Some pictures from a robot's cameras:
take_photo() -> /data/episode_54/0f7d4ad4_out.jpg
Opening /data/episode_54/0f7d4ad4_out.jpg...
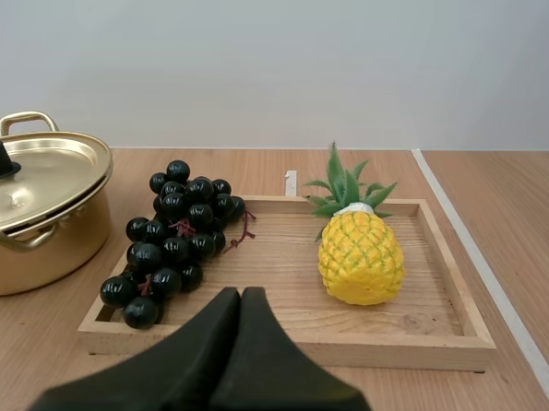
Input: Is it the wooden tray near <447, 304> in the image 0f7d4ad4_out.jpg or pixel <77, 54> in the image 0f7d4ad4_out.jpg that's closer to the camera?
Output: The wooden tray near <447, 304> in the image 0f7d4ad4_out.jpg.
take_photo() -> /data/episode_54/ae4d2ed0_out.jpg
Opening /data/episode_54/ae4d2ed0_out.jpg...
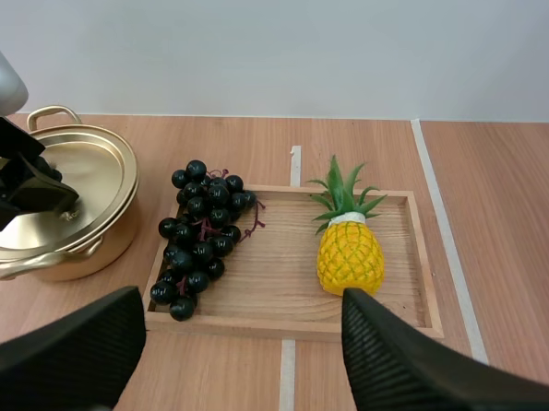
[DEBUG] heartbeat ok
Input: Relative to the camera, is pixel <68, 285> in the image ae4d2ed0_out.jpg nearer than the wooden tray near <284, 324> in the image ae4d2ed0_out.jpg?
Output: No.
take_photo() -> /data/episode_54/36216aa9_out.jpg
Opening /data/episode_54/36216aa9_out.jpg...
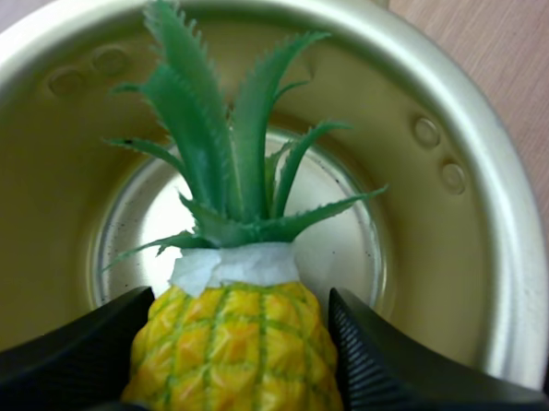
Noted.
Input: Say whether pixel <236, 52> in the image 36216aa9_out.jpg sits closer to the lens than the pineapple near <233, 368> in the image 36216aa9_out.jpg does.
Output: No.
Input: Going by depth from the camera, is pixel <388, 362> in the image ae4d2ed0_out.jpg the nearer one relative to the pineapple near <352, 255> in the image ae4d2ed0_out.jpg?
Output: Yes.
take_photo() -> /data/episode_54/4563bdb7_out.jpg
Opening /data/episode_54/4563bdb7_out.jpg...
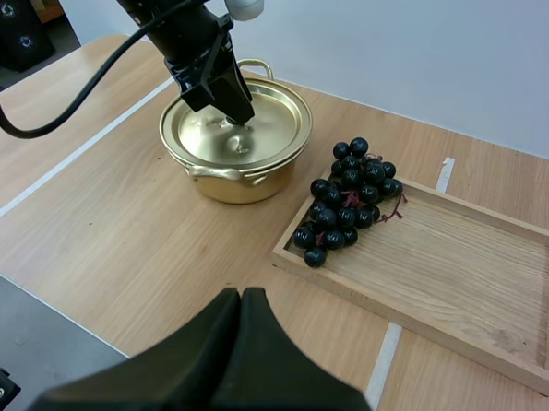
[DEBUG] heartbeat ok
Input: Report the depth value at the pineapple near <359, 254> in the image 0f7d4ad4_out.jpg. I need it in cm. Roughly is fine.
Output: 22 cm.
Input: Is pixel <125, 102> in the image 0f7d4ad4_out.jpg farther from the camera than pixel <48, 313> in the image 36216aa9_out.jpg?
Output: Yes.
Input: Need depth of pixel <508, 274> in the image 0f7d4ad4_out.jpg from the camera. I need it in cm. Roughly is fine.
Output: 29 cm.
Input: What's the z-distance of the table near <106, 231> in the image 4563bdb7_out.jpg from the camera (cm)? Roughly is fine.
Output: 40 cm.
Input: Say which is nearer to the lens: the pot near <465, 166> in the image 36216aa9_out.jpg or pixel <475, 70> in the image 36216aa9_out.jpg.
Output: The pot near <465, 166> in the image 36216aa9_out.jpg.
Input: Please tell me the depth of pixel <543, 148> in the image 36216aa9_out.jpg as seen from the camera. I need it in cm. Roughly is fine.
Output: 16 cm.
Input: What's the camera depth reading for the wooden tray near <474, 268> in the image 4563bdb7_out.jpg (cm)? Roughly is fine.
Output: 35 cm.
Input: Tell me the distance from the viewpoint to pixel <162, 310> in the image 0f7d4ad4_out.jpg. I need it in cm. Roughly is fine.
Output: 25 cm.
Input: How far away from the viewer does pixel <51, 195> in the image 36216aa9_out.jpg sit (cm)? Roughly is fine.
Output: 13 cm.
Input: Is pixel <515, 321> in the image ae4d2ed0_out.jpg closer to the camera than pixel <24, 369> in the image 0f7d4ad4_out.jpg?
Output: No.
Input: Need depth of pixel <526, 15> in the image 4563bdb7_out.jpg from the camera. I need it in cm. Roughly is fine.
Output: 36 cm.
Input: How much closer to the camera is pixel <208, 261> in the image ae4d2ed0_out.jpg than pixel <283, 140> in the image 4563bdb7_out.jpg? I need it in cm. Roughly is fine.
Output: 6 cm.
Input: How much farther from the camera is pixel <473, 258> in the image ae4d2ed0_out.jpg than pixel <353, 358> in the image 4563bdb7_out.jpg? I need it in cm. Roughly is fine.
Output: 5 cm.
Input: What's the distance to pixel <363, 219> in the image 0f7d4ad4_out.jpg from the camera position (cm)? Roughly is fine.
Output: 25 cm.
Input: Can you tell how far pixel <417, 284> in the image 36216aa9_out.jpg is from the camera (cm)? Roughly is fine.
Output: 12 cm.
